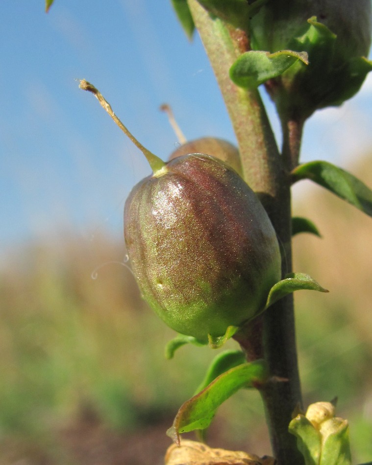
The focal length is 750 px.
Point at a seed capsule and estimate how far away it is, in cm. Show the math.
Location: (197, 242)
Opposite edges: (86, 81), (238, 324)
Span in pixels = sqrt((238 - 86)**2 + (324 - 81)**2) = 287 px
Actual span ~ 1.2 cm
Depth = focal length * actual span / span in pixels = 750 * 1.2 / 287 = 3.1 cm
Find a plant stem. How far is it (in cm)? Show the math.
Location: (280, 216)
Opposite edges: (232, 27), (297, 462)
Span in pixels = sqrt((297 - 232)**2 + (462 - 27)**2) = 440 px
Actual span ~ 2.1 cm
Depth = focal length * actual span / span in pixels = 750 * 2.1 / 440 = 3.6 cm
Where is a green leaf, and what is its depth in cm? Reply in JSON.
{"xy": [215, 397], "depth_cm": 3.2}
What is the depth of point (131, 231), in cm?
3.2
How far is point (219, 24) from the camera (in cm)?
3.6
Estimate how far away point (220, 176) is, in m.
0.032
